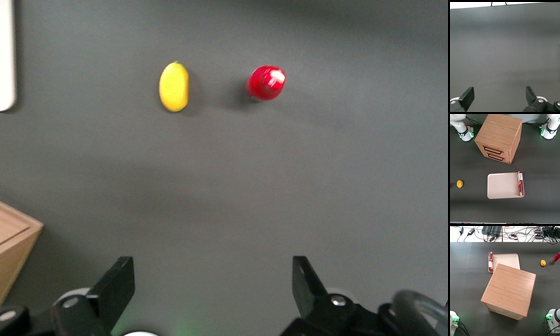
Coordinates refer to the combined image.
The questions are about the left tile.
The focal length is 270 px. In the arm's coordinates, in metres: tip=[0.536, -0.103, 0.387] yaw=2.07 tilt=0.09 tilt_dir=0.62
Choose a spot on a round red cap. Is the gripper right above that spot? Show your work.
Round red cap: at (265, 82)
Where the gripper would land: (220, 153)
Gap right in the image ≈ 0.062 m
Gap up in the image ≈ 0.115 m
Image right, in the arm's axes = (cos(yaw), sin(yaw)) = (cos(2.07), sin(2.07)) = (-0.479, 0.878)
Image up, in the arm's axes = (-sin(yaw), cos(yaw)) = (-0.878, -0.479)
Move = gap right * image right + gap up * image up = 0.062 * (-0.479, 0.878) + 0.115 * (-0.878, -0.479) = (-0.131, -0.001) m
Goal = tip + move = (0.536, -0.103) + (-0.131, -0.001) = (0.405, -0.104) m
Length of the move = sqrt((-0.131)^2 + (-0.001)^2) = 0.131 m
Lined up (within 0.02 m)? 0.131 >= 0.02, so no
